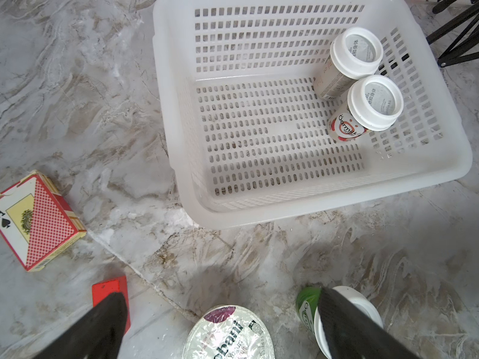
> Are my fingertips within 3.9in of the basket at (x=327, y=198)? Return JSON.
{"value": false}
